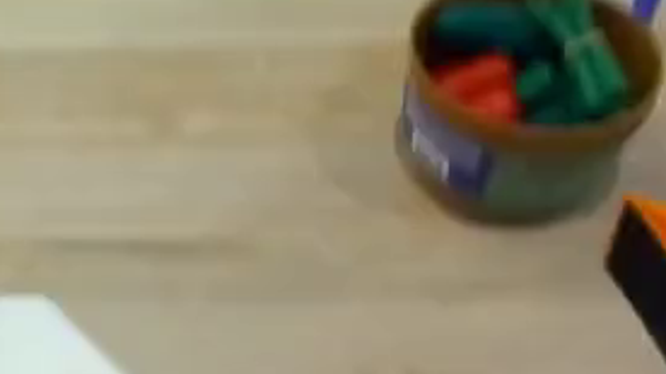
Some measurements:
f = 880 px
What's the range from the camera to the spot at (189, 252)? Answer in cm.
~53.1 centimeters.

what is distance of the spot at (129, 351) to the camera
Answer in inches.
~19.1 inches.

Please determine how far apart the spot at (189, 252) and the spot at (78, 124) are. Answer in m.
~0.139 meters.

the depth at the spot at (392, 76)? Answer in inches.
~25.2 inches.

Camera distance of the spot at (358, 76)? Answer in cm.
~63.9 centimeters.

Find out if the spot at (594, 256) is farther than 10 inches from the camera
Yes.

